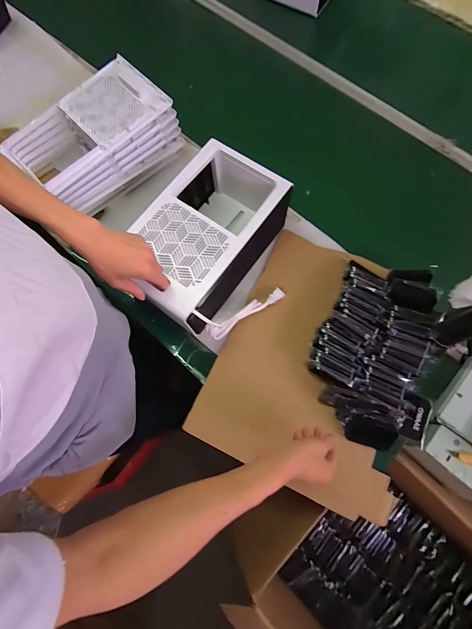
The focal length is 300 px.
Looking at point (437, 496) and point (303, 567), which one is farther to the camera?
point (303, 567)

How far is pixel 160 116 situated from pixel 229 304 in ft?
1.478

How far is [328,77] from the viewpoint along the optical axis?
0.879m

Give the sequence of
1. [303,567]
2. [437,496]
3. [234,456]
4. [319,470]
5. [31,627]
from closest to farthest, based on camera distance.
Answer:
[31,627], [319,470], [234,456], [437,496], [303,567]

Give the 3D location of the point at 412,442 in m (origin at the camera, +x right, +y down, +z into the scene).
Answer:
(0.344, 0.250, 0.584)

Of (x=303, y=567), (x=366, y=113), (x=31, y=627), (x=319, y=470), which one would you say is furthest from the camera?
(x=366, y=113)

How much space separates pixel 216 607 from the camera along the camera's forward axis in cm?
128.2

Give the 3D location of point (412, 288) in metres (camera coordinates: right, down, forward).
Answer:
(0.371, -0.056, 0.630)

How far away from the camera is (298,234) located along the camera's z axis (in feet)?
2.362

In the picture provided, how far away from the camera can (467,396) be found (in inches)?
23.05

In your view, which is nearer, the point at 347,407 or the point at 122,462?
the point at 347,407

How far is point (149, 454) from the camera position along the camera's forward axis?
1.281m

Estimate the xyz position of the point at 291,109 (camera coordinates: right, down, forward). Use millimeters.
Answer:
(196, -725, 1057)

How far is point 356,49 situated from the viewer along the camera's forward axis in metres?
1.202

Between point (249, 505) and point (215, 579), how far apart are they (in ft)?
4.470

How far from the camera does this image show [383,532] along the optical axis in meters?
0.809

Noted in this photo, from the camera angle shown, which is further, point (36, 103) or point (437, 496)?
point (36, 103)

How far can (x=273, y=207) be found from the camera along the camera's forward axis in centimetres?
57.6

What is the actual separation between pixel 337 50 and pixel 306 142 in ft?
1.749

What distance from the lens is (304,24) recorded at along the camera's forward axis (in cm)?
123.9

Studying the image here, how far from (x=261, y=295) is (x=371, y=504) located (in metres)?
0.453

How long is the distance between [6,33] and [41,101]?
27.9 centimetres

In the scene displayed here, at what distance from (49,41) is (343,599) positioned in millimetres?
1818
